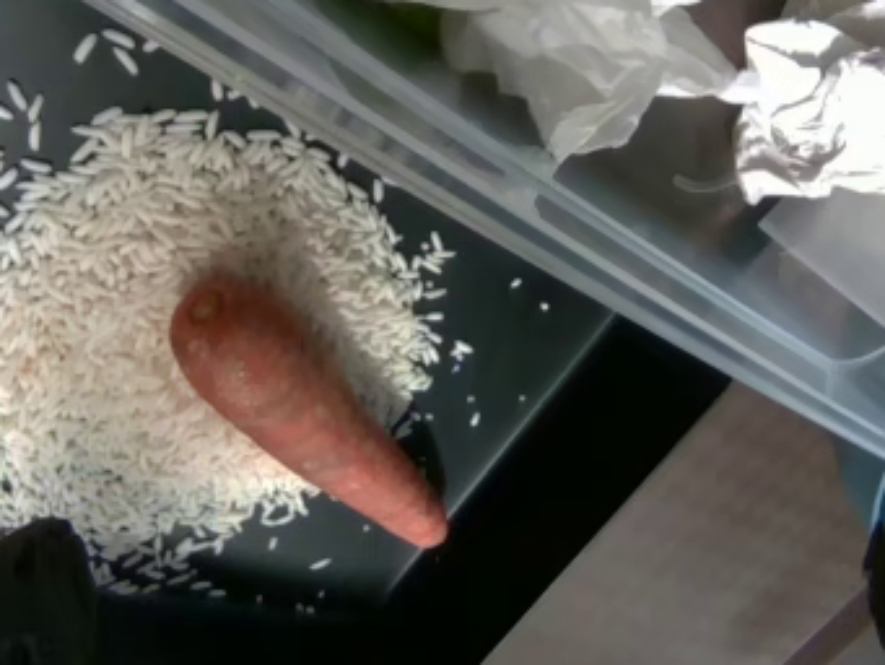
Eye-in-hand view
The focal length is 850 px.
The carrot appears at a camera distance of 19 cm.
